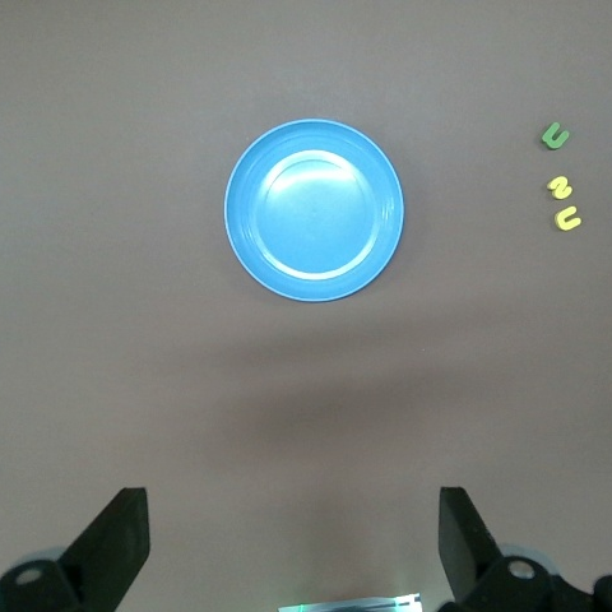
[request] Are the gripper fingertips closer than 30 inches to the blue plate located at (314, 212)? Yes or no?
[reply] Yes.
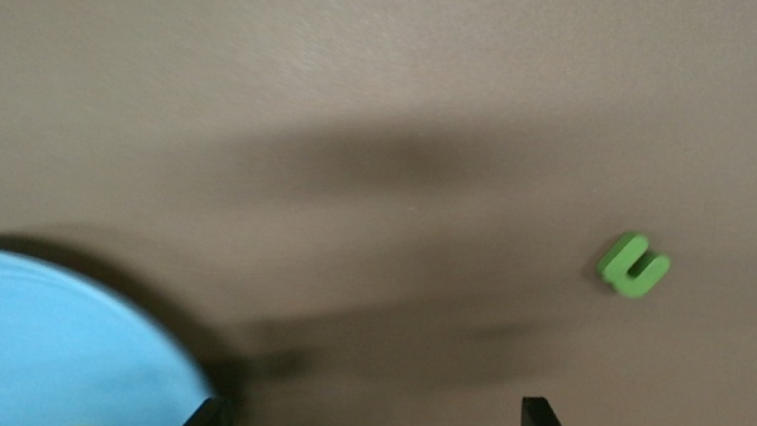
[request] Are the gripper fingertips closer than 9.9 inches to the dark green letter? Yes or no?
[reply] Yes.
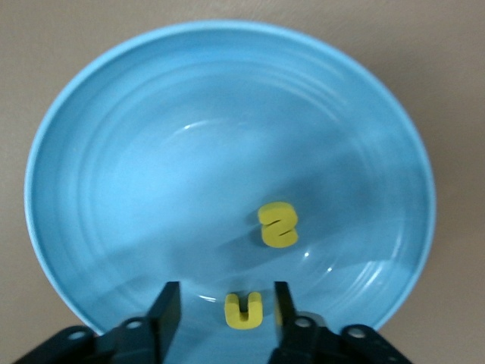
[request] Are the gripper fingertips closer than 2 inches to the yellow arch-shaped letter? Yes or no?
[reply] Yes.
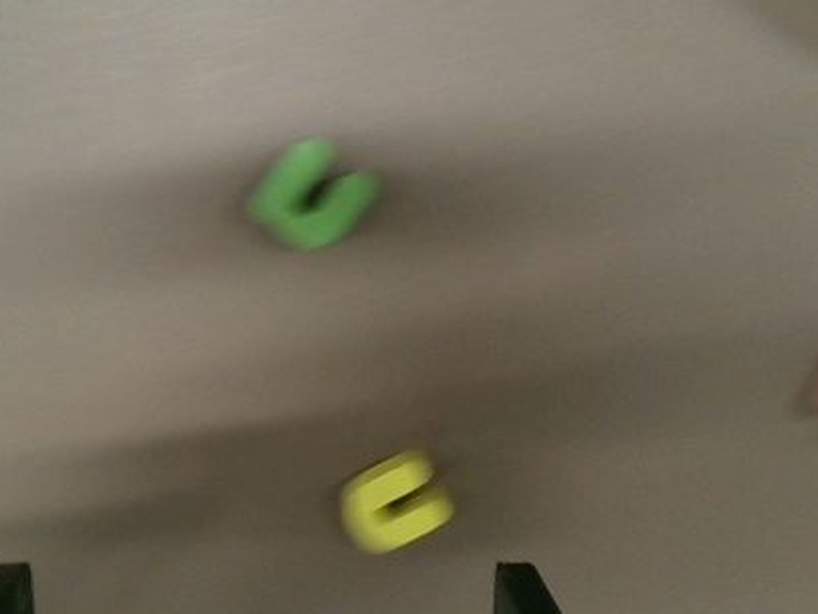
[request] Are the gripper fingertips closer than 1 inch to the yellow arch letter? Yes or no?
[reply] No.
